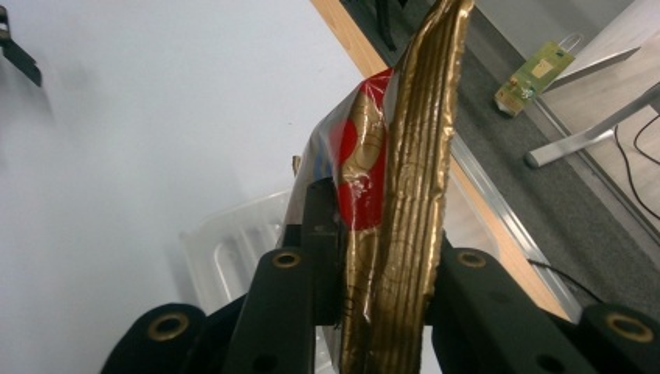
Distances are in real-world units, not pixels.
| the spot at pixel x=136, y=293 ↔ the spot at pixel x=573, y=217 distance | 1.452 m. |
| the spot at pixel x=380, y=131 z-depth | 0.083 m. |
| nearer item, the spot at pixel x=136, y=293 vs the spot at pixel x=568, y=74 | The spot at pixel x=136, y=293. |
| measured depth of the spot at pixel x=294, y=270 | 0.070 m. |
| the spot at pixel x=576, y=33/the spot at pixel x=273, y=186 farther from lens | The spot at pixel x=576, y=33. |
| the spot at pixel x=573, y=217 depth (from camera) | 1.261 m. |
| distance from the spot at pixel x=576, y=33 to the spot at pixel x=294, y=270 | 1.660 m. |
